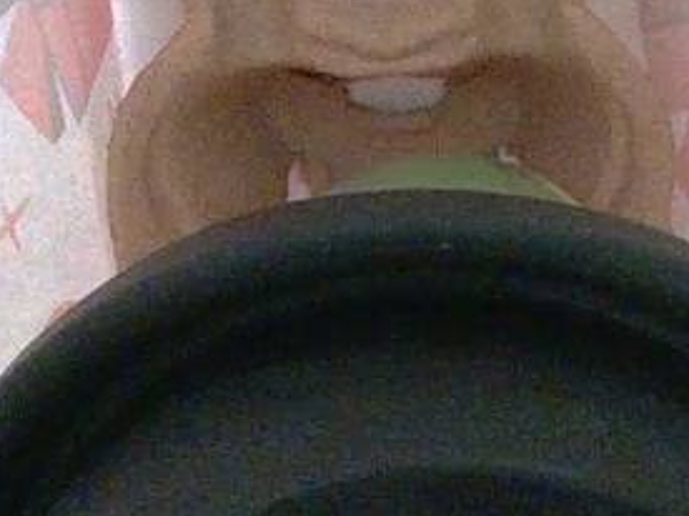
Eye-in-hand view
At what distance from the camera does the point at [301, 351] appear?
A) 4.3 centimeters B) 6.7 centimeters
B) 6.7 centimeters
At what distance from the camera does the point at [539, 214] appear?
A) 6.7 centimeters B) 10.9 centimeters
A) 6.7 centimeters
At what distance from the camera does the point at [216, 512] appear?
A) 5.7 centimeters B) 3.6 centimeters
A) 5.7 centimeters
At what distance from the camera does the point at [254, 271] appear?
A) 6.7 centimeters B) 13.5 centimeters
A) 6.7 centimeters
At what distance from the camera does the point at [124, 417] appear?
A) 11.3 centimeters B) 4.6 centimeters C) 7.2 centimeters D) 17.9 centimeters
C) 7.2 centimeters
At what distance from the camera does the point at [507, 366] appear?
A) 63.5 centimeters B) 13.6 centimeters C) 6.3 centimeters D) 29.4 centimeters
C) 6.3 centimeters
